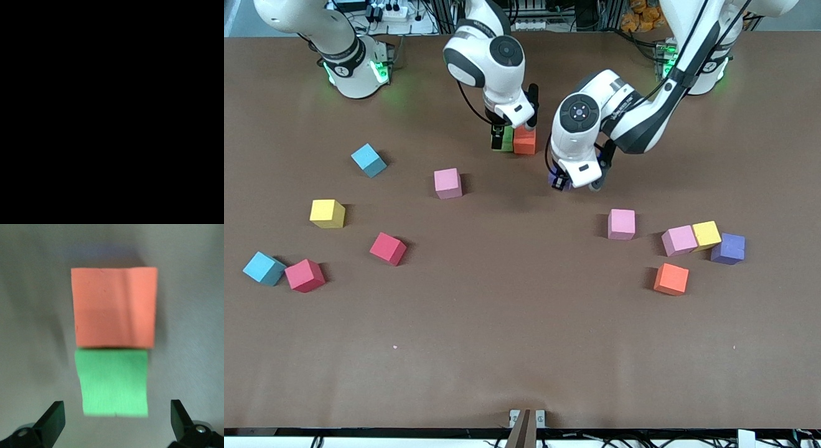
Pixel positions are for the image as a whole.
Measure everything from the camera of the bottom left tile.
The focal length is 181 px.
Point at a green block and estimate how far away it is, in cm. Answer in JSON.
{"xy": [114, 380], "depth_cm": 15.1}
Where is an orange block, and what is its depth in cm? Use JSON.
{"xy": [115, 307], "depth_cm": 13.4}
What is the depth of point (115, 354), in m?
0.144
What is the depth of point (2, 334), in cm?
21.4
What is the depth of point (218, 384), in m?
0.209
